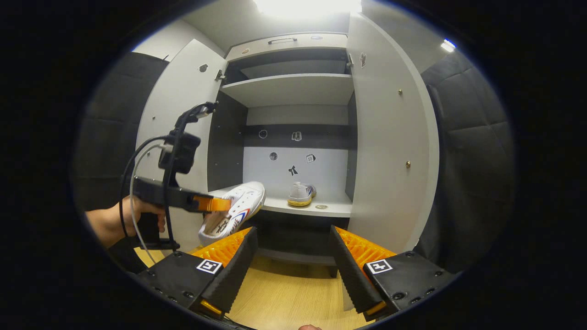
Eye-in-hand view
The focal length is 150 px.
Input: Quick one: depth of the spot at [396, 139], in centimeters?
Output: 15.5
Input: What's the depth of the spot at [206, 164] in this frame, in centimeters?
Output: 43.3
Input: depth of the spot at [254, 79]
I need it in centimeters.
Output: 41.1
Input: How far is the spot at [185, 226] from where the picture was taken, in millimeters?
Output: 325
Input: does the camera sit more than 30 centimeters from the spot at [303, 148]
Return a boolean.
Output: true
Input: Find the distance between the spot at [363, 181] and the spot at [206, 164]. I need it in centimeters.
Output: 47.0
